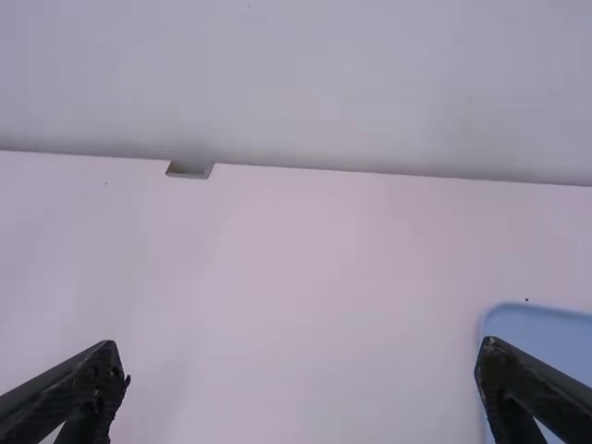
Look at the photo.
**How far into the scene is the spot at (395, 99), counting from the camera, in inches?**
16.3 inches

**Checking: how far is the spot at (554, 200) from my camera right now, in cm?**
42.9 centimetres

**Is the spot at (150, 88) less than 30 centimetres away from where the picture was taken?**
no

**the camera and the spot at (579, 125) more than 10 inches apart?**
yes

